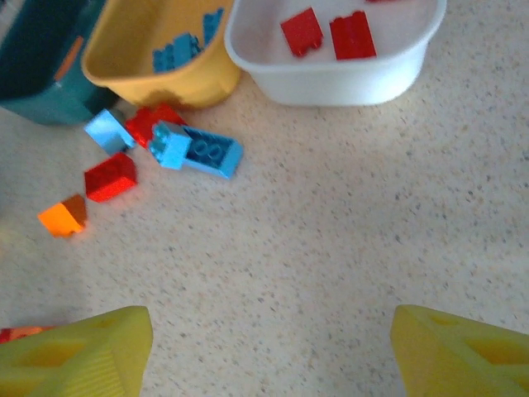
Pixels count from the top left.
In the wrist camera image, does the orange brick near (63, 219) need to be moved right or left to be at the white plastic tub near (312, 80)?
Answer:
right
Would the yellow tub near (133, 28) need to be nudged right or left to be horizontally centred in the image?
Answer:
right
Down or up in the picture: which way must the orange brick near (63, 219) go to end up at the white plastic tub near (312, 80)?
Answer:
up
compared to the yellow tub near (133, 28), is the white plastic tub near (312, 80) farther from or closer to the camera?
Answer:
closer
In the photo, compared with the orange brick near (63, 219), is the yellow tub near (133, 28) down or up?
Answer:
up
